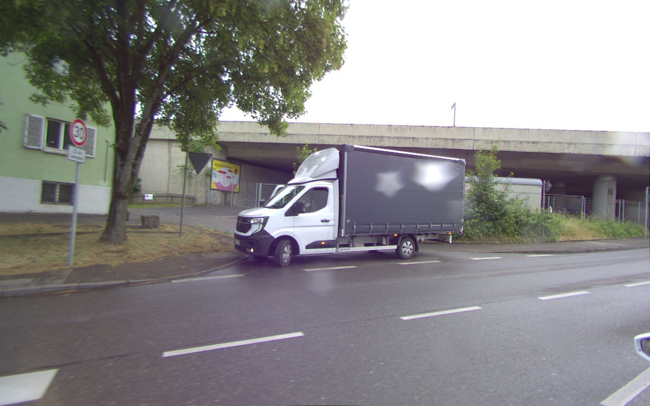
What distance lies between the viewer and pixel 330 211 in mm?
9180

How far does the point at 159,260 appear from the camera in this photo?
26.9 feet

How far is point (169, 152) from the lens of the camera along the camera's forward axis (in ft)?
99.9

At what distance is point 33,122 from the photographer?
542 inches

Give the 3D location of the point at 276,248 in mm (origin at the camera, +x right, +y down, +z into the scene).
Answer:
(-1280, 1036, 8405)

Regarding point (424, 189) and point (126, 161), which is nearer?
point (126, 161)

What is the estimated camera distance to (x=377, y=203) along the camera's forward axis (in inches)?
388

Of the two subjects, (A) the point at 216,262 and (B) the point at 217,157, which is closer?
(A) the point at 216,262

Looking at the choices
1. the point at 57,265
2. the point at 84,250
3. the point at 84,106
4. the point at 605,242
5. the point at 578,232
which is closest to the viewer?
the point at 57,265

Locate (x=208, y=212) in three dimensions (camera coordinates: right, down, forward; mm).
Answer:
(-8099, 471, 22742)

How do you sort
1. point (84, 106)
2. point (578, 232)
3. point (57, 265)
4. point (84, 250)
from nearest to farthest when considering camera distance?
point (57, 265) < point (84, 250) < point (84, 106) < point (578, 232)

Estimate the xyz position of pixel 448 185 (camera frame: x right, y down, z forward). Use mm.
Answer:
(4100, -656, 11279)

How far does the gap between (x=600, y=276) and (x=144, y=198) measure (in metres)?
32.7

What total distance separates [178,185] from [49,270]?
82.0 feet

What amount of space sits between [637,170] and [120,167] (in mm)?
36035

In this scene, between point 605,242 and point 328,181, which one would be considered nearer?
point 328,181

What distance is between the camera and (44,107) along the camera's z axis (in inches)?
554

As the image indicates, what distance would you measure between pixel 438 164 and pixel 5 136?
16.6 m

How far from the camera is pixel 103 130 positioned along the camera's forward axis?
51.6 ft

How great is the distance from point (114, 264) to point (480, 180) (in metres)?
15.8

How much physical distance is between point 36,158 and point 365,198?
14.0 metres

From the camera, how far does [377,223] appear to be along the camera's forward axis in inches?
388

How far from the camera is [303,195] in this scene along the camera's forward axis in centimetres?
910
